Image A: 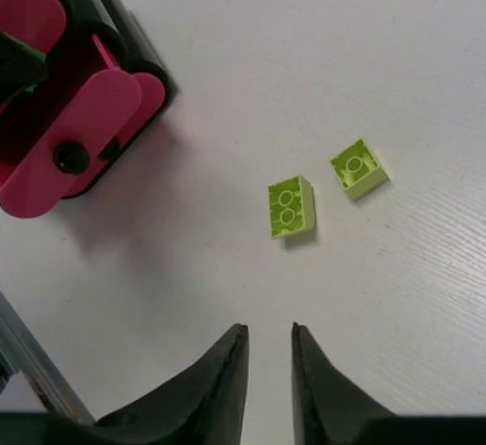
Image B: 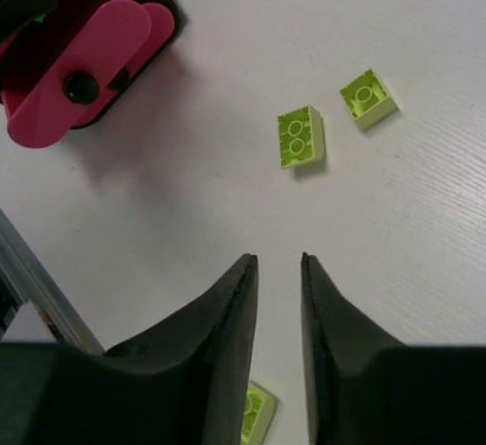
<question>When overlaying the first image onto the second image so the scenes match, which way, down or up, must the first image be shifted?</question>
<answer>up</answer>
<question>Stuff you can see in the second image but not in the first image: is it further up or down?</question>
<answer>down</answer>
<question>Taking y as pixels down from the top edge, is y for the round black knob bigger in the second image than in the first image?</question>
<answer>no</answer>
